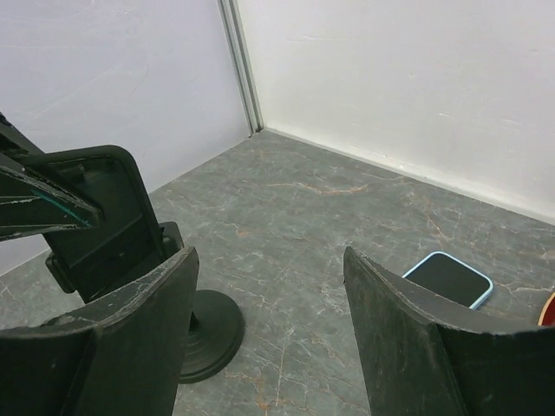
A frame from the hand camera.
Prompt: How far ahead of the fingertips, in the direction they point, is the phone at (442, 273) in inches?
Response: Around 4.5 in forward.

